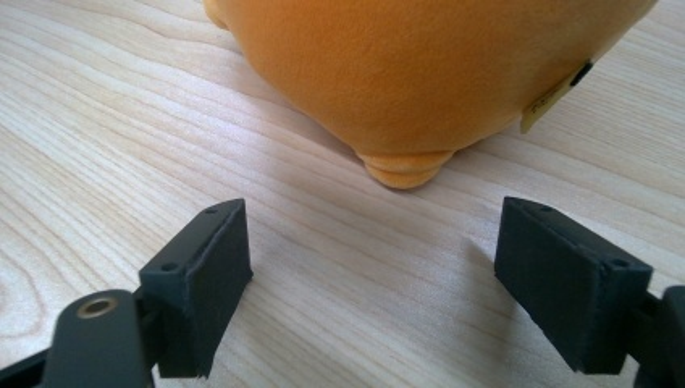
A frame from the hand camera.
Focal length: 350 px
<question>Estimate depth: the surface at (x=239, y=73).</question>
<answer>Roughly 5.9 inches.</answer>
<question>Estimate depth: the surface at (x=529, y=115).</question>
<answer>Roughly 3.5 inches.</answer>
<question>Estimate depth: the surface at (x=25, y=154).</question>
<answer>Roughly 5.2 inches.</answer>
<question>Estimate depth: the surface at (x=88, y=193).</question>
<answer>Roughly 4.8 inches.</answer>
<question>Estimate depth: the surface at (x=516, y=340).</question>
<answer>Roughly 3.8 inches.</answer>
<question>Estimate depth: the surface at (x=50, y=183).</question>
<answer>Roughly 4.9 inches.</answer>
